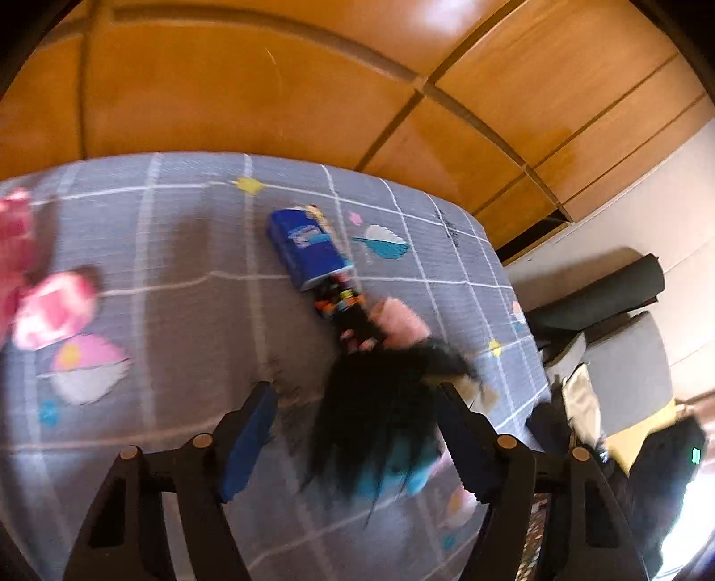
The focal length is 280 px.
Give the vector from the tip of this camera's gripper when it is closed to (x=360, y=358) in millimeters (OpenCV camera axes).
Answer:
(4, -2, 53)

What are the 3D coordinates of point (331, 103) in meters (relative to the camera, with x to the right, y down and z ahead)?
(-0.027, -0.245, 0.256)

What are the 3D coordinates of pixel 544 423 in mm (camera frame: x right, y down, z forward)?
(129, 76, 142)

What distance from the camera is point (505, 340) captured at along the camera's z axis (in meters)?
0.390

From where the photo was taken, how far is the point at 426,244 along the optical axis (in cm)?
36.9

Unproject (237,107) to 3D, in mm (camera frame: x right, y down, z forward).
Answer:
(-128, -222, 219)

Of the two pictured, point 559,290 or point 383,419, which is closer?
point 383,419

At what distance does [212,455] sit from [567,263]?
1.422 m

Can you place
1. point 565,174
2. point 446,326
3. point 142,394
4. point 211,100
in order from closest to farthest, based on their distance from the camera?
point 142,394
point 211,100
point 446,326
point 565,174

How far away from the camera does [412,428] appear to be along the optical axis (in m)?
0.159

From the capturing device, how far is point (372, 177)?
0.372 metres

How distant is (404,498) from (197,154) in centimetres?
39.6

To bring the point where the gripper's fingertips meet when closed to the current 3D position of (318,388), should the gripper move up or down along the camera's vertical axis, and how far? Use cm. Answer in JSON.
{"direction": "down", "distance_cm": 2.6}

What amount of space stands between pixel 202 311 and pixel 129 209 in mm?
124

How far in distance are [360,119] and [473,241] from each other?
0.294m

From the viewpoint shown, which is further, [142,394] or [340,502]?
[340,502]

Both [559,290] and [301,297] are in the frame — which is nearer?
[301,297]

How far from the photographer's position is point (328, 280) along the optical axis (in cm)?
22.7

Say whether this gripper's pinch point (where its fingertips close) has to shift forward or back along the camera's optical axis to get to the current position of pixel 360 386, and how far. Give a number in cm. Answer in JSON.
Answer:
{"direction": "forward", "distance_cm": 3.8}

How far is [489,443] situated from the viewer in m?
0.072

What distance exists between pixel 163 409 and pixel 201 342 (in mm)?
56

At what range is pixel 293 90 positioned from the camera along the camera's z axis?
22.3cm

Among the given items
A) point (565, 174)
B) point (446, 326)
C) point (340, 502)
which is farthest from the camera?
point (565, 174)

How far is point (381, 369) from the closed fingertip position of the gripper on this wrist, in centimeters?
4.7

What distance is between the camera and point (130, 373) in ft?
0.442

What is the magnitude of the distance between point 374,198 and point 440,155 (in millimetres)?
169

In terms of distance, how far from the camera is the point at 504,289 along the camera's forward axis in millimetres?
463
